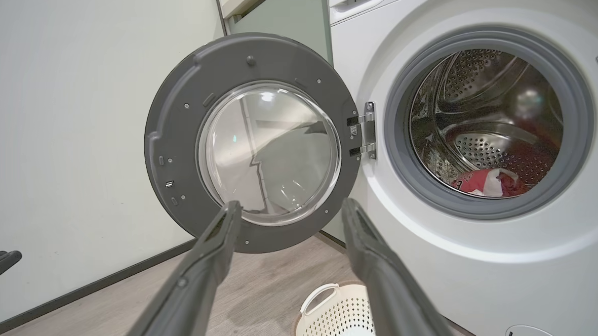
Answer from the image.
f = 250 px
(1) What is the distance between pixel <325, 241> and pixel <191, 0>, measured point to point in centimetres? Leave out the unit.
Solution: 113.3
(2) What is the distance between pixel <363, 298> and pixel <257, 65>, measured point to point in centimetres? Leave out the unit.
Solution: 58.6
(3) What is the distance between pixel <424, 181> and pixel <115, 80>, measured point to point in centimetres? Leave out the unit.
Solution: 109.7
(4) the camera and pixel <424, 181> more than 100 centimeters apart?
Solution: no
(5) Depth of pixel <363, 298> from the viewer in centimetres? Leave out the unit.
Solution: 61.1
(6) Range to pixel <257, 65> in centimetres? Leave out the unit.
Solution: 46.3
